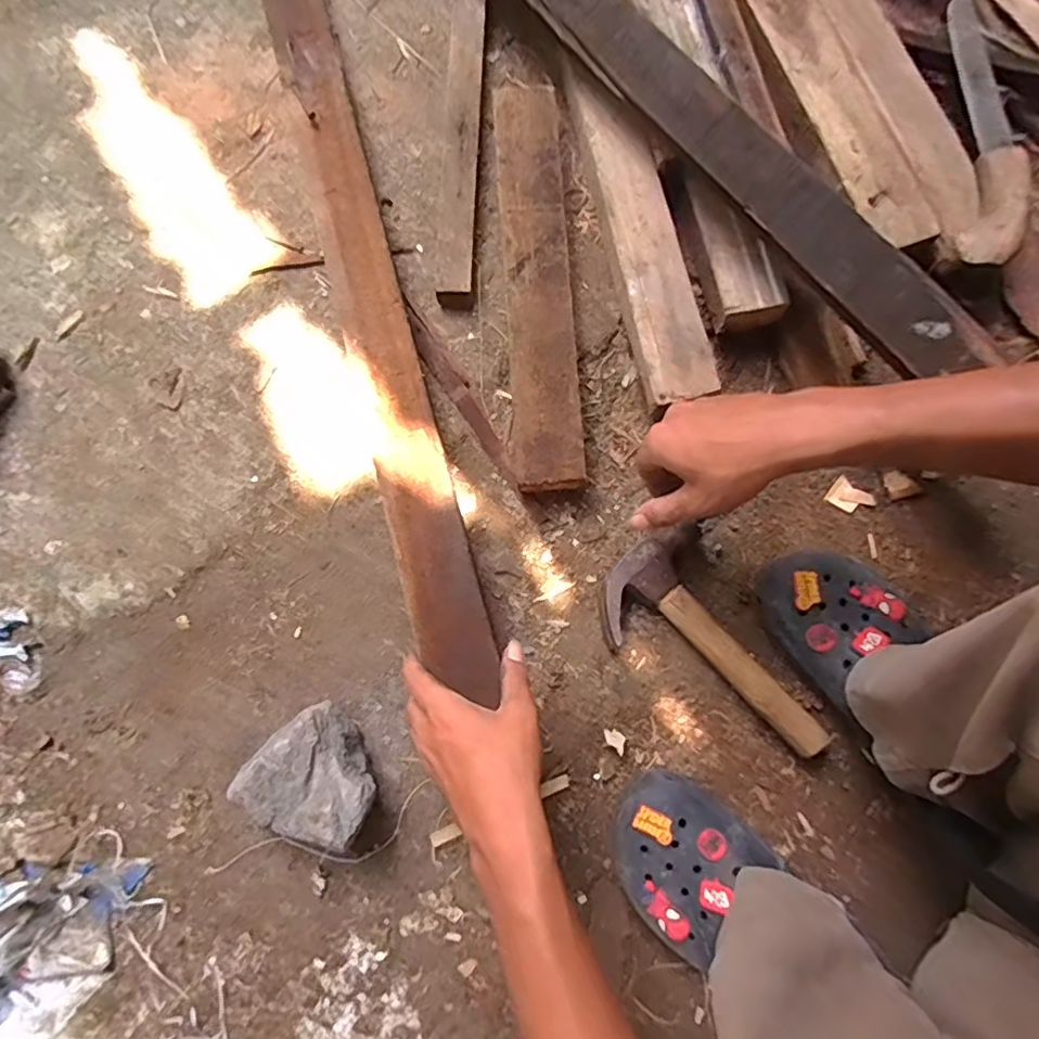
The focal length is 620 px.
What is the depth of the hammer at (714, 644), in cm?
51.8
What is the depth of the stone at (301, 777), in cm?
47.7
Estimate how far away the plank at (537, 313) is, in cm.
57.7
